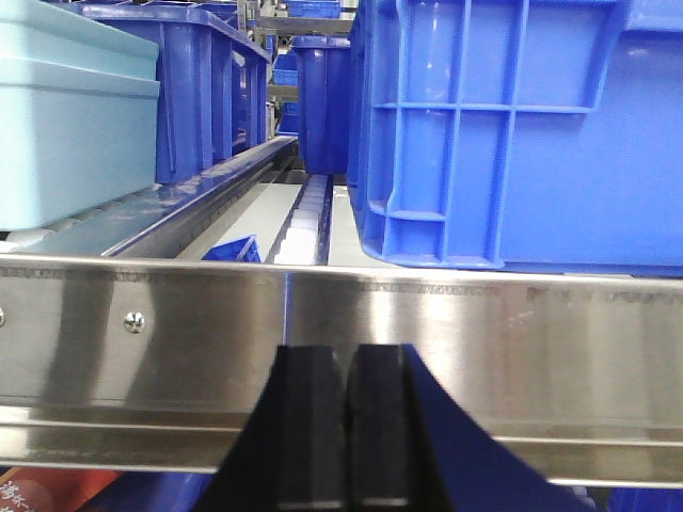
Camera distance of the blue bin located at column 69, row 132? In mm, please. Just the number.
348

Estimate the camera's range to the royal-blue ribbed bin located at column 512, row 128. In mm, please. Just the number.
266

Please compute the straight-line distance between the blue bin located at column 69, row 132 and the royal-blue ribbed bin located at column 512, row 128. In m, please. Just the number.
0.277

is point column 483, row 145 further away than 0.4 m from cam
No

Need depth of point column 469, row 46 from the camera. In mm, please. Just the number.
258

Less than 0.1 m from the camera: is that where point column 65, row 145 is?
No

